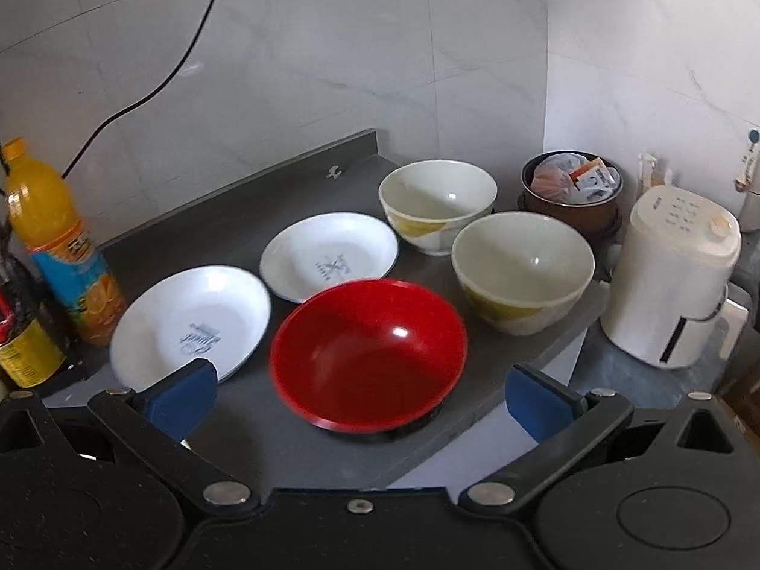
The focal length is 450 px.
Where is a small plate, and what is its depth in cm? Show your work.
Position in the image: (329, 255)
Edges: (260, 274), (393, 232)
Size in pixels = √((393 - 260)² + (274 - 232)²) = 139 px
Actual size ≈ 17.6 cm
Distance = focal length · actual size / size in pixels = 450 · 17.6 / 139 = 57.0 cm
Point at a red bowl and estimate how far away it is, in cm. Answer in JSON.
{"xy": [368, 349], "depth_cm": 43.0}
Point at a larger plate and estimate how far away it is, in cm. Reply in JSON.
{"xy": [190, 318], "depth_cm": 52.6}
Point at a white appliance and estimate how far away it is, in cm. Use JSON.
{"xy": [673, 279], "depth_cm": 54.7}
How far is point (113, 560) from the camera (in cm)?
3.8
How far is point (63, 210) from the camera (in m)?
0.411
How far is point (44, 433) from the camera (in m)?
0.060
